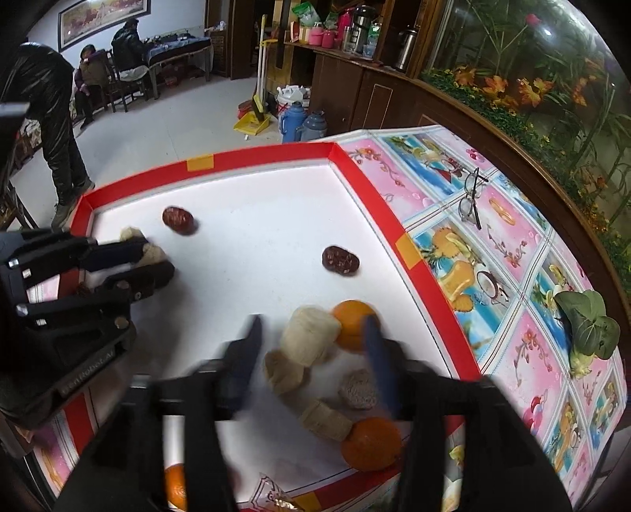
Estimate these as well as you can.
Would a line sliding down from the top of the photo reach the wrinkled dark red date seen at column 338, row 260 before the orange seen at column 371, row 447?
yes

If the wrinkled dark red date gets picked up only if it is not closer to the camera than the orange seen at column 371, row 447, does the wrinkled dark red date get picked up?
yes

